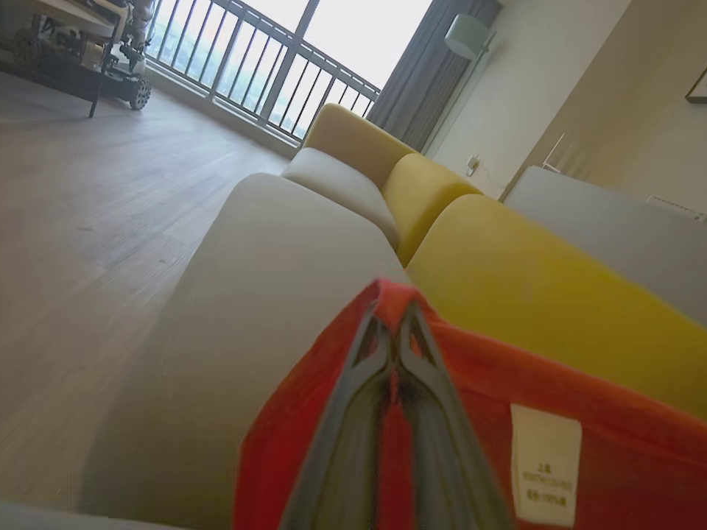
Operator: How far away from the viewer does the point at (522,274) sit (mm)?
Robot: ~809 mm
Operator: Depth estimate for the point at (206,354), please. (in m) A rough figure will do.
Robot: ~0.45 m
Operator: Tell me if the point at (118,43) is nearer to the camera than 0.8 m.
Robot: no
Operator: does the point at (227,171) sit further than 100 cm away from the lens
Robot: yes
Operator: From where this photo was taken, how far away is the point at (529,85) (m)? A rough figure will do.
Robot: ~1.73 m
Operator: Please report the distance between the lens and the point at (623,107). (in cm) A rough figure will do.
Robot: ~138 cm
